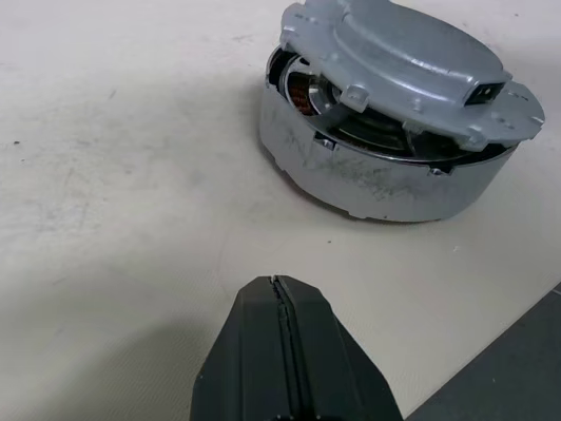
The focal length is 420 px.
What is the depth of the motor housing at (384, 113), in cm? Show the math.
Actual span ≈ 9.0 cm
Endpoints: (265, 67), (506, 161)
Apparent span = √((506 − 265)² + (161 − 67)²) = 259 px
Depth = focal length × actual span / apparent span = 420 × 9.0 / 259 = 14.6 cm
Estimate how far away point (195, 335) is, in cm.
11.8
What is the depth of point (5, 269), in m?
0.124
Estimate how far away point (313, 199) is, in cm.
15.7
